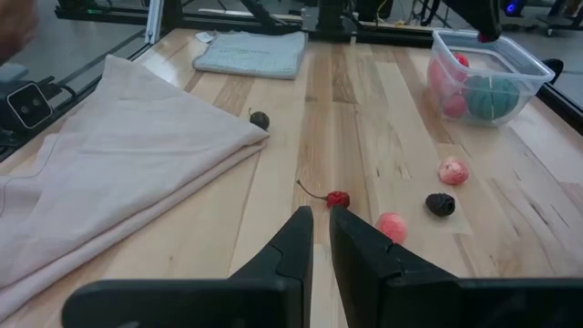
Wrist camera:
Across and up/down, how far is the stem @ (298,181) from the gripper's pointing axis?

left 0.005 m / down 0.071 m

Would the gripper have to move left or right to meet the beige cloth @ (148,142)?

left

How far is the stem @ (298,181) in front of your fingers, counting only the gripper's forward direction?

approx. 0.193 m

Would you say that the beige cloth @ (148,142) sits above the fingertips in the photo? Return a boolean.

true

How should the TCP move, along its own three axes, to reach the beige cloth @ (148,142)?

left 0.179 m / down 0.039 m / forward 0.234 m

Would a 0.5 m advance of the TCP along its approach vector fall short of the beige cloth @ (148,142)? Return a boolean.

false

